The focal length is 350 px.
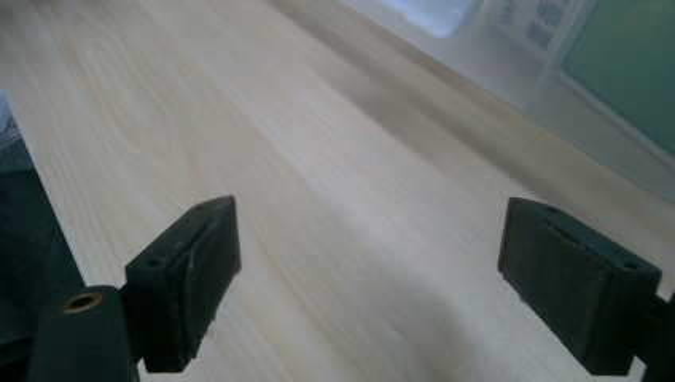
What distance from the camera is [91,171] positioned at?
0.19m

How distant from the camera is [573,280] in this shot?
2.82 inches

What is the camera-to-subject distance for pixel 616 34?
14.4 cm

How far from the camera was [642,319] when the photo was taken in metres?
0.06

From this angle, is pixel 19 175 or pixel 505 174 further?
pixel 19 175

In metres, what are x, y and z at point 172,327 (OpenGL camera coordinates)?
(-0.031, -0.026, -0.065)

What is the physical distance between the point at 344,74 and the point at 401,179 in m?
0.08

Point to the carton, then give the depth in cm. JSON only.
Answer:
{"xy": [629, 72], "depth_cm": 14.8}

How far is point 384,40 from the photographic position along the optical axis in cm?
21.4

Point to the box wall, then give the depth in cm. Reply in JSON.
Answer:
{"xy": [557, 88], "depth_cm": 18.2}

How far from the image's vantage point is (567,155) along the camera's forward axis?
16.3 centimetres

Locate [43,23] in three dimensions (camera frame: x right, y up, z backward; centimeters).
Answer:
(-22.6, 13.0, -26.6)

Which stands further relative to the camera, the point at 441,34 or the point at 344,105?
the point at 344,105

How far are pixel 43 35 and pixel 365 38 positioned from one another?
242 millimetres

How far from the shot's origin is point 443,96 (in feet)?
0.62

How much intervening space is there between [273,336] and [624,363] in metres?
0.11

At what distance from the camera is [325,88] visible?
0.20 m

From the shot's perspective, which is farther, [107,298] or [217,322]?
[217,322]

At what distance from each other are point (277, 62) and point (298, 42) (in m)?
0.02
